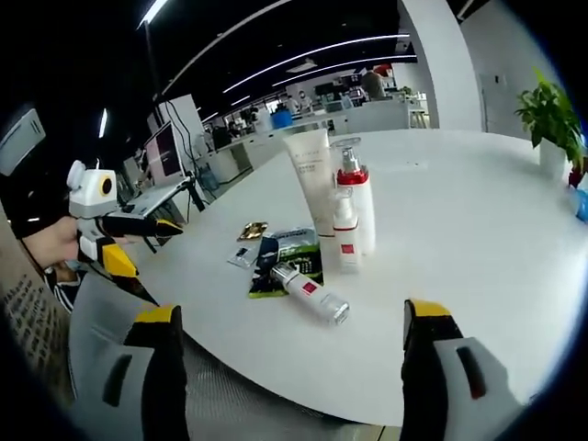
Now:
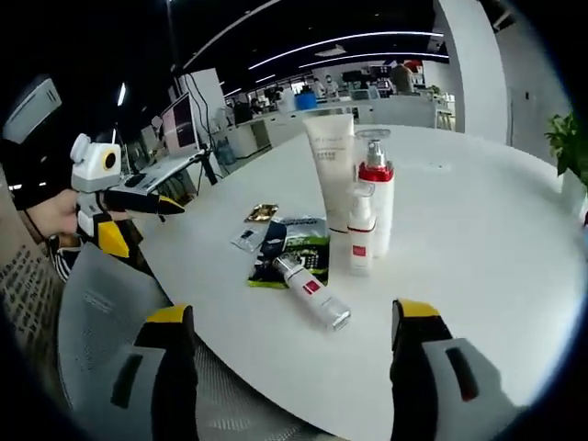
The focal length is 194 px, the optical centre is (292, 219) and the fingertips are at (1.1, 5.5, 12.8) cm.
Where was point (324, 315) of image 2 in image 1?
[324, 311]
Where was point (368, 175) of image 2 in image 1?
[346, 180]
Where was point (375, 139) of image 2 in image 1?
[348, 147]
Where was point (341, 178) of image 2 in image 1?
[322, 187]
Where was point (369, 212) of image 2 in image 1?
[351, 212]
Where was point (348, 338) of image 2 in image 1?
[350, 330]
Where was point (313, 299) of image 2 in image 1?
[312, 299]
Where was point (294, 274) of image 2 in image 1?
[291, 279]
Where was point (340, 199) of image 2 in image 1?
[323, 206]
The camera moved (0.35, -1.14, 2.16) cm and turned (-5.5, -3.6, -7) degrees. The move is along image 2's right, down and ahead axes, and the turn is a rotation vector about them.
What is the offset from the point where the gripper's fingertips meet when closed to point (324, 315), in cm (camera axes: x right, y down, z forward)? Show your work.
Match in image 1: (324, 311)
Lens distortion: small
Corrected for the turn = (324, 311) rotated by (5.5, 3.6, 7) degrees = (325, 294)
Shift in y = 294 - 315 = -21 px
Pixels from centre = 294 - 219 = 75 px
Depth = (focal length · move down - pixels from centre · move ahead) / shift = (194 · (-1.14) - 75 · 2.16) / (-21) = (-221.16 - 162) / (-21) = -383.16 / (-21) = 18.2 cm
Right of the camera ≈ 3.3 cm
Down from the camera ≈ 10.0 cm
Offset = (right, down, depth) - fingertips = (3.3, 10.0, 18.2) - (1.1, 5.5, 12.8) = (2.2, 4.5, 5.4) cm
Between the fingers? no
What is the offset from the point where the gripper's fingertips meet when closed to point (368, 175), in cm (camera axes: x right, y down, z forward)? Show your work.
Match in image 1: (346, 180)
Lens distortion: small
Corrected for the turn = (346, 180) rotated by (5.5, 3.6, 7) degrees = (367, 167)
Shift in y = 167 - 175 = -8 px, too small to triangulate
Estimated depth ≈ 18.7 cm
Right of the camera ≈ 7.9 cm
Down from the camera ≈ -4.6 cm
Offset = (right, down, depth) - fingertips = (7.9, -4.6, 18.7) - (1.1, 5.5, 12.8) = (6.8, -10.1, 5.9) cm
Between the fingers? no
